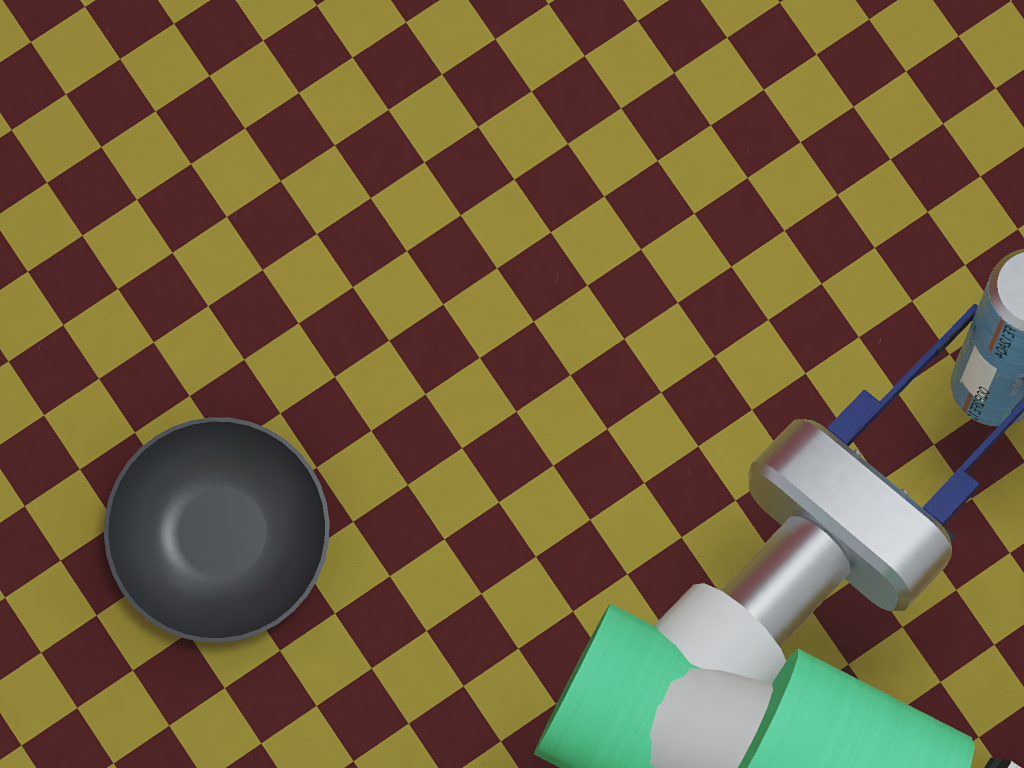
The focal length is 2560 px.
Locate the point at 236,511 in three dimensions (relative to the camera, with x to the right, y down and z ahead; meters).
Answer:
(-0.194, 0.090, 1.804)

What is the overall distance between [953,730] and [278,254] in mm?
726

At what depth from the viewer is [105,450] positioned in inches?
71.34

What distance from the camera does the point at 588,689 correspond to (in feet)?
4.345

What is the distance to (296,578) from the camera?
5.853 ft

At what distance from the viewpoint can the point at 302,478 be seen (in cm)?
178.6

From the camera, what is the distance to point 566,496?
1811mm

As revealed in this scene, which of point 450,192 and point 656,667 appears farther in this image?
point 450,192

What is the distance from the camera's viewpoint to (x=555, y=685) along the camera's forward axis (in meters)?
1.795

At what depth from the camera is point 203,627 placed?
1.774 meters

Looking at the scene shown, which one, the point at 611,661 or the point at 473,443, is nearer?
the point at 611,661

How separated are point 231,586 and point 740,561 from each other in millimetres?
359

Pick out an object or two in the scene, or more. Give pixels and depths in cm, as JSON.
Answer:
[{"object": "bowl", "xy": [216, 529], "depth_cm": 180.2}]

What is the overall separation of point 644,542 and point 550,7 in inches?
15.43

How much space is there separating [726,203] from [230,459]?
0.398 meters

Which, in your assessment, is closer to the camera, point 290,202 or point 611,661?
point 611,661

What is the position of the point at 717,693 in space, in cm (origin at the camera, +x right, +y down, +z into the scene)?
(10.5, 15.8, 130.9)

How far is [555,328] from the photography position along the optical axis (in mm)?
1824
